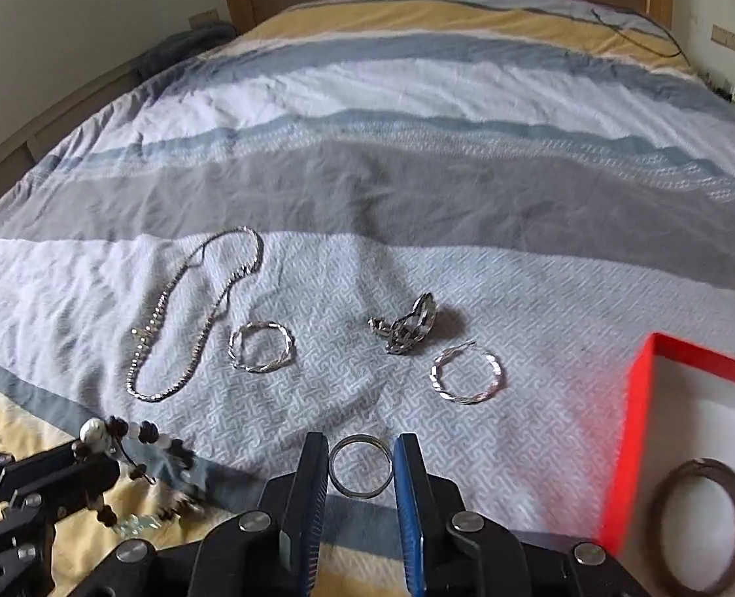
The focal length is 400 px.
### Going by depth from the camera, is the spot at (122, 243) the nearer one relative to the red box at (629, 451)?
No.

